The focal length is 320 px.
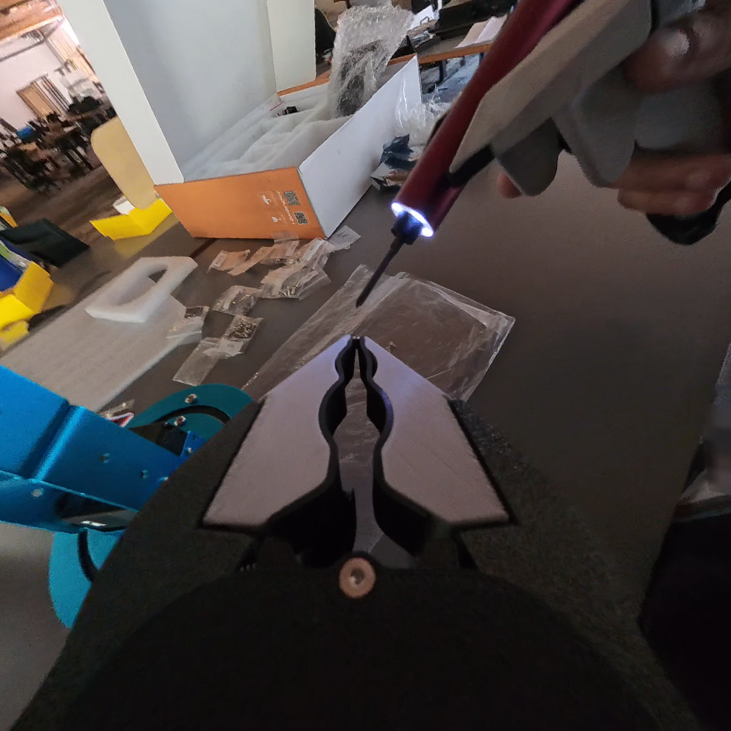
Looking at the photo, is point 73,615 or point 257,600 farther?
point 73,615

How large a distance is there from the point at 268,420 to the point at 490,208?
354 millimetres

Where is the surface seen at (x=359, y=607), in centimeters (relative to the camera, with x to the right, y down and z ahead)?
(-0.1, 3.7, 4.9)

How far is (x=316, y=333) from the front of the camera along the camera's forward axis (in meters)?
0.304

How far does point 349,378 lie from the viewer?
132 mm

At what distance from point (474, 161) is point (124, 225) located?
5.691ft

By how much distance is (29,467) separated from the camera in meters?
0.092

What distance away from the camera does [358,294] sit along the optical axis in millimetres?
321

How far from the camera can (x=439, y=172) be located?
117 millimetres

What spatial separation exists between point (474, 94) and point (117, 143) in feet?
4.221

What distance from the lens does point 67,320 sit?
0.477m

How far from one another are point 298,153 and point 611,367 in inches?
18.64

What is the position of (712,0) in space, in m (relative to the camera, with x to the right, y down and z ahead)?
(0.114, -0.120, 0.108)

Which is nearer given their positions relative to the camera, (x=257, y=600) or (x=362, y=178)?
(x=257, y=600)

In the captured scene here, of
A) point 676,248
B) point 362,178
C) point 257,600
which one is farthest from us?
point 362,178

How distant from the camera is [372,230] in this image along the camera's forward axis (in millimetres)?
389

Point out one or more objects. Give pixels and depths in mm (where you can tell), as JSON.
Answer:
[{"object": "orange-and-white box", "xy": [269, 203], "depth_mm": 392}, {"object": "clear plastic bag", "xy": [430, 318]}]

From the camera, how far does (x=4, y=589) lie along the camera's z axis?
0.238 meters
